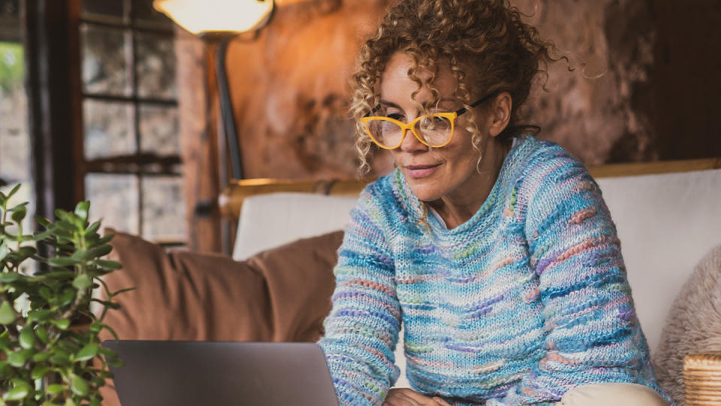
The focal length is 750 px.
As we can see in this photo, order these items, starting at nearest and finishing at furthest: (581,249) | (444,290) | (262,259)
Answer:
(581,249)
(444,290)
(262,259)

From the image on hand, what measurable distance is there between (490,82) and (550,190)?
0.22m

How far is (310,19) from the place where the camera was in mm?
3969

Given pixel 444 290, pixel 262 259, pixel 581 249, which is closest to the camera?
pixel 581 249

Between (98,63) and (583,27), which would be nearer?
(583,27)

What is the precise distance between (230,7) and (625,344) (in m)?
1.96

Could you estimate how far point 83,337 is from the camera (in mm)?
731

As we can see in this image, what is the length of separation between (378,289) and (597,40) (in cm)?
183

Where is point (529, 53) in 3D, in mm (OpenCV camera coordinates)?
(307, -271, 1364)

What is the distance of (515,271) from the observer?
128 centimetres

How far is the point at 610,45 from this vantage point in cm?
277

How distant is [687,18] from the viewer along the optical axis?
2.65m

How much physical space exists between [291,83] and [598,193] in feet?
9.79

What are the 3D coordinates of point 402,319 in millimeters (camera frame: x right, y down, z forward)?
(79, 220, 1420)

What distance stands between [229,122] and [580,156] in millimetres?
1377

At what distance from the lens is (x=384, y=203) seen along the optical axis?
4.68 ft

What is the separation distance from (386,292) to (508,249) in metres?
0.24

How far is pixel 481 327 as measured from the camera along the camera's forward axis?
131 cm

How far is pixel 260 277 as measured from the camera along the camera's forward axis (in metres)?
1.90

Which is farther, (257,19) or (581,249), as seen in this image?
(257,19)

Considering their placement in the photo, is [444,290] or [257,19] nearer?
[444,290]

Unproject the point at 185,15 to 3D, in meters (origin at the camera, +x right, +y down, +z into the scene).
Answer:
(-0.62, -0.67, 2.67)

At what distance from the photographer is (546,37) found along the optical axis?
115 inches
